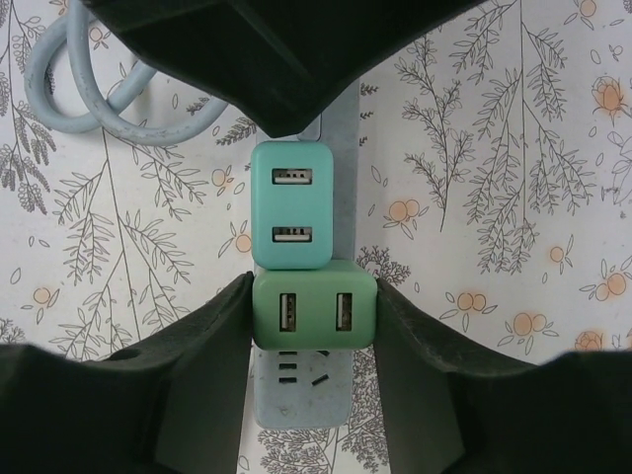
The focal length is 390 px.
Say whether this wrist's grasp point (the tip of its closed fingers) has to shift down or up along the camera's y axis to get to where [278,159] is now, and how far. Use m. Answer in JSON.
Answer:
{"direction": "up", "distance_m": 0.043}

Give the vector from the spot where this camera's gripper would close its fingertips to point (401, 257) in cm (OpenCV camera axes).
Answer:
(4.5, -0.8, 5.3)

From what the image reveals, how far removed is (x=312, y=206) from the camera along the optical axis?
12.2 centimetres

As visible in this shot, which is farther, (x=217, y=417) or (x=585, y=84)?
(x=585, y=84)

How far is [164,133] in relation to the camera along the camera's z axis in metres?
0.158

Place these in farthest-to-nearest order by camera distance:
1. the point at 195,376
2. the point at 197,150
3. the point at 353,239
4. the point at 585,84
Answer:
the point at 585,84 > the point at 197,150 > the point at 353,239 > the point at 195,376

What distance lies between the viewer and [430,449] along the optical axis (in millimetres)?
72

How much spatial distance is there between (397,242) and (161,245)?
0.118 meters

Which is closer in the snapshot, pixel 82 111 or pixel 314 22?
pixel 314 22

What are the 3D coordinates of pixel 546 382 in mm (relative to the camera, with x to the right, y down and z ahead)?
(24, 15, 40)

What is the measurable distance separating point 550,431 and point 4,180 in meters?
0.221

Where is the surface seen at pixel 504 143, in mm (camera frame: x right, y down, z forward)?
(99, -49, 206)

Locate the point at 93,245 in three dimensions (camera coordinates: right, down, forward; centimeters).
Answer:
(-10.6, 0.5, 18.3)

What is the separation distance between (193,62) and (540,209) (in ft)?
0.643

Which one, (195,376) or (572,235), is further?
(572,235)

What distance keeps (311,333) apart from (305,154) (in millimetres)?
56

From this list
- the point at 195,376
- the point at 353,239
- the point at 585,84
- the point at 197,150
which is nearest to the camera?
the point at 195,376

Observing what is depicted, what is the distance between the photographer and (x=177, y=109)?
183 mm

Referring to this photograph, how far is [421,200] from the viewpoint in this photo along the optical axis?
20.2 centimetres

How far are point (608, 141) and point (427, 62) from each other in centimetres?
11.3

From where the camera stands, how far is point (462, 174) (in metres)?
0.204

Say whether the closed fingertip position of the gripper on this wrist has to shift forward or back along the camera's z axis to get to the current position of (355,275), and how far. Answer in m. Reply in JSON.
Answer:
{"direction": "back", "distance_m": 0.026}

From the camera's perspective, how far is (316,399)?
0.151 metres

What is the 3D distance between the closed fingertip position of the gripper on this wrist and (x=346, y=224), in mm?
31

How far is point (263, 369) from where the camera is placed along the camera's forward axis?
147 mm

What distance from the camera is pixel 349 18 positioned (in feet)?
0.280

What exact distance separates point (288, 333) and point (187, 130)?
0.304ft
